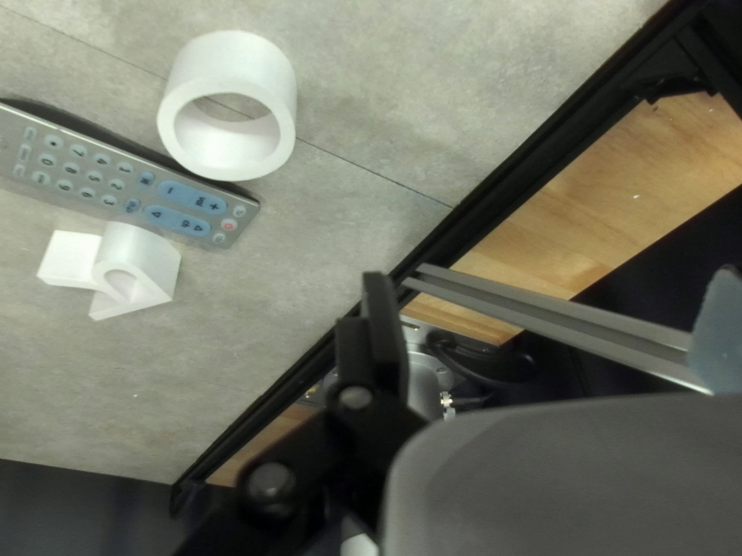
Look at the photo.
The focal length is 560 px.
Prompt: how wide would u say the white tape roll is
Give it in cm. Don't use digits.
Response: six centimetres

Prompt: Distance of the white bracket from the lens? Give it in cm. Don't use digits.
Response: thirty-four centimetres

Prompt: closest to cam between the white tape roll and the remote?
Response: the white tape roll

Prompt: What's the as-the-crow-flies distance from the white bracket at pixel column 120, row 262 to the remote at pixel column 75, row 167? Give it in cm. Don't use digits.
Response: seven centimetres

